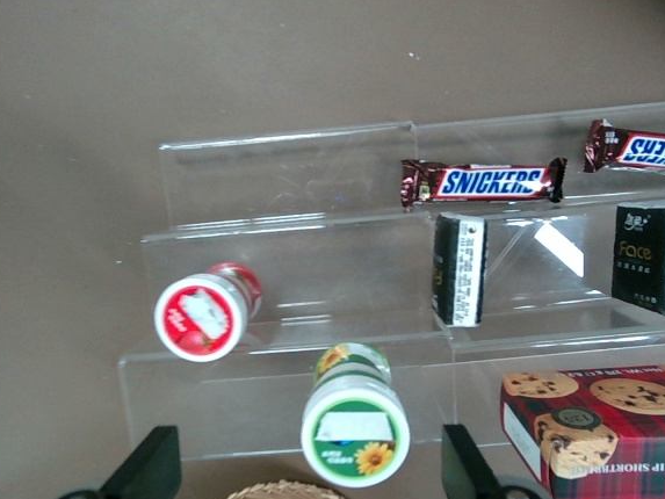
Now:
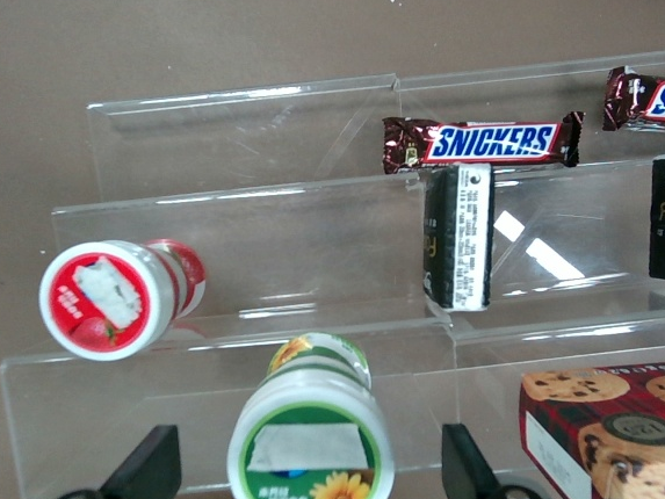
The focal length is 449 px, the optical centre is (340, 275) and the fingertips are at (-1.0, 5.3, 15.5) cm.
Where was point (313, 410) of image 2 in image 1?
[357, 403]
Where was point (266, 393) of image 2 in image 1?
[326, 392]
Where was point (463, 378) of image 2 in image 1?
[460, 372]
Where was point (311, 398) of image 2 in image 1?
[356, 395]
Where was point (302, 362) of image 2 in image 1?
[346, 369]
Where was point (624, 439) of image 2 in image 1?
[563, 424]
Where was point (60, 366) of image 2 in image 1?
[163, 362]
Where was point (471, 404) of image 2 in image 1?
[466, 393]
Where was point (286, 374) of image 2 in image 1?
[336, 378]
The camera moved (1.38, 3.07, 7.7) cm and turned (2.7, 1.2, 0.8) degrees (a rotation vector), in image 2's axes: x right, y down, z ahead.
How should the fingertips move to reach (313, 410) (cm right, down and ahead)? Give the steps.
Same point in image 1: (357, 403)
Lens distortion: small
Corrected for the turn = (357, 403) rotated by (-2.7, -1.2, -0.8) degrees = (350, 426)
Disparity in x = 350 - 313 = 37 px
Pixels from centre = 350 - 340 = 10 px
Depth = (focal length · move right - pixels from centre · move ahead) / disparity = (449 · 1.38 - 10 · 7.7) / 37 = (619.62 - 77) / 37 = 542.62 / 37 = 14.7 cm
Right of the camera = (x - centre x) · depth / focal length = (313 - 340) · 14.7 / 449 = -0.9 cm
Down from the camera = (y - centre y) · depth / focal length = (410 - 275) · 14.7 / 449 = 4.4 cm
From the fingertips = (right, down, depth) - fingertips = (-0.9, 4.4, 14.7) - (-1.0, 5.3, 15.5) = (0.1, -0.9, -0.8) cm
Between the fingers? yes
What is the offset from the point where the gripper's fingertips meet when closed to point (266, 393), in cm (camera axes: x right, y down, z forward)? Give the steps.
Same point in image 1: (326, 392)
Lens distortion: small
Corrected for the turn = (326, 392) rotated by (-2.7, -1.2, -0.8) degrees = (318, 415)
Disparity in x = 318 - 266 = 52 px
Pixels from centre = 318 - 340 = -22 px
Depth = (focal length · move right - pixels from centre · move ahead) / disparity = (449 · 1.38 - (-22) · 7.7) / 52 = (619.62 - (-169.4)) / 52 = 789.02 / 52 = 15.2 cm
Right of the camera = (x - centre x) · depth / focal length = (266 - 340) · 15.2 / 449 = -2.5 cm
Down from the camera = (y - centre y) · depth / focal length = (393 - 275) · 15.2 / 449 = 4.0 cm
From the fingertips = (right, down, depth) - fingertips = (-2.5, 4.0, 15.2) - (-1.0, 5.3, 15.5) = (-1.5, -1.3, -0.3) cm
Between the fingers? maybe
